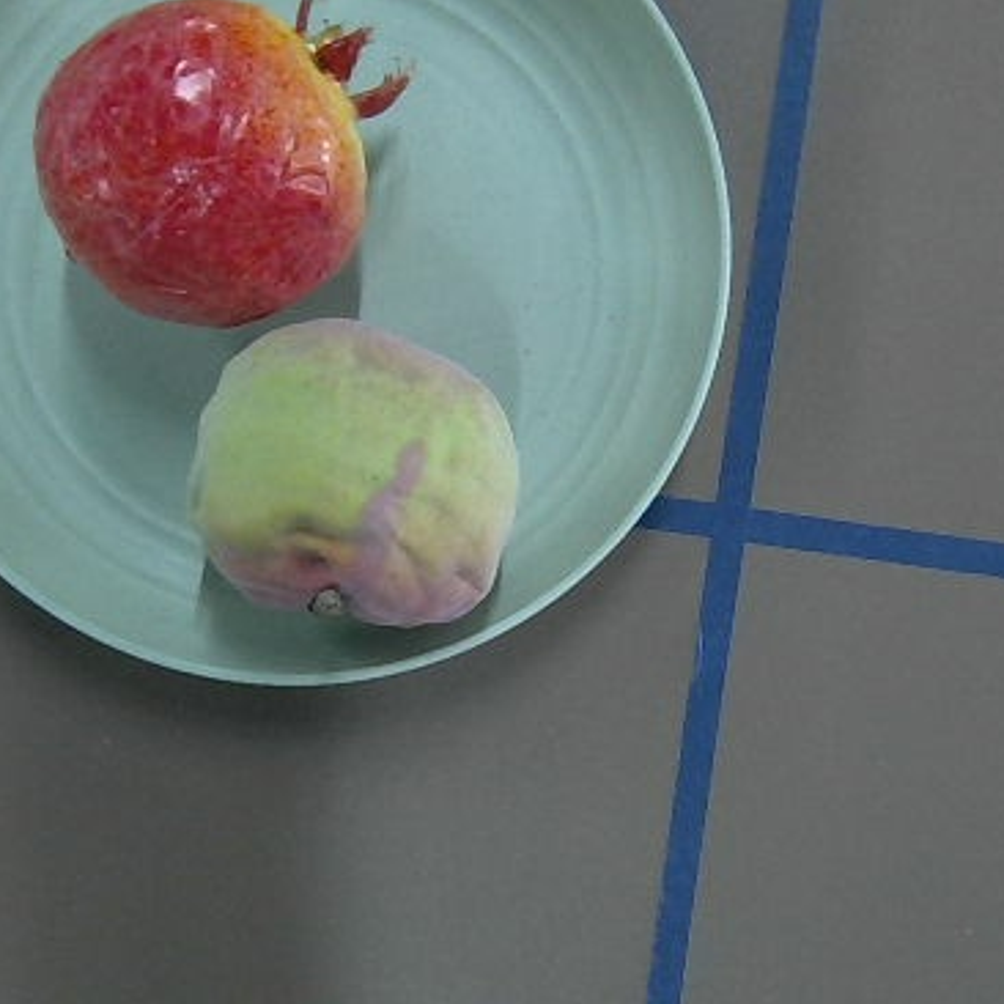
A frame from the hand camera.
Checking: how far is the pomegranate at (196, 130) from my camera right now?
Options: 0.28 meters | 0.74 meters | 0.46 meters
0.28 meters
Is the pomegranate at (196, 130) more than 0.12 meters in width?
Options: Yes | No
No
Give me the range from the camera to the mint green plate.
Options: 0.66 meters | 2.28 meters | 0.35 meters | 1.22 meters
0.35 meters
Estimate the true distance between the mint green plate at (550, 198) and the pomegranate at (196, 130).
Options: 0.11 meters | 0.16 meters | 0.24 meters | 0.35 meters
0.11 meters
